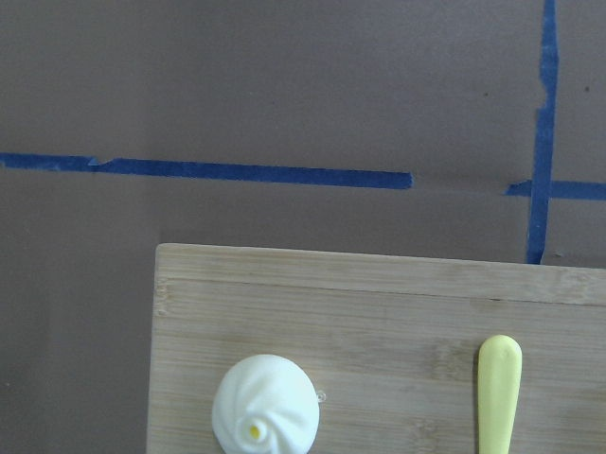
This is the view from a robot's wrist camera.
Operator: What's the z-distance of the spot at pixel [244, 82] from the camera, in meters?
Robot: Approx. 0.267 meters.
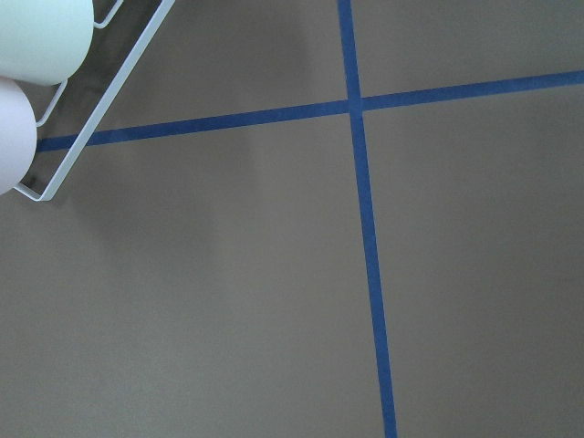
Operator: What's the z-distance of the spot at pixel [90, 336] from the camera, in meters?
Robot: Approx. 0.339 meters.
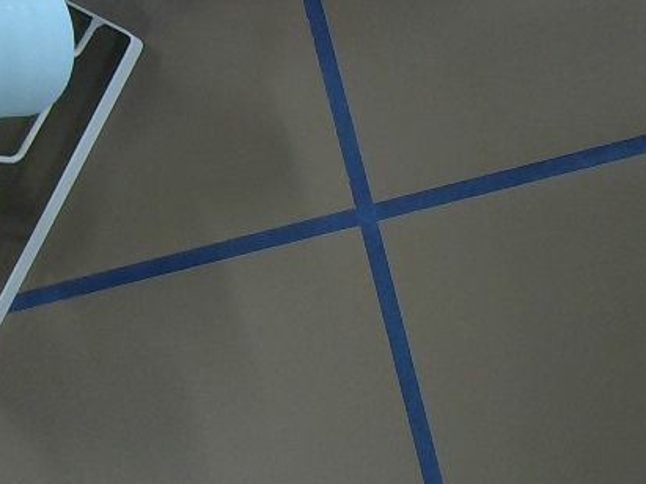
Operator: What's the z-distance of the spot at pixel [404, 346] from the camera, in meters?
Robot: Approx. 0.399 meters.
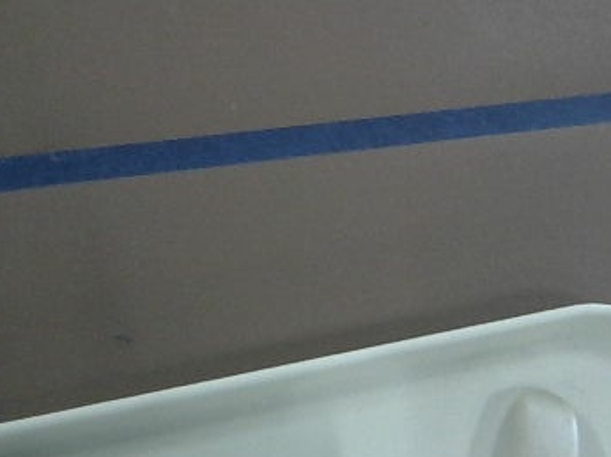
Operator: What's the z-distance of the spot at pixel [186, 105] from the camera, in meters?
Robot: Approx. 0.245 meters.
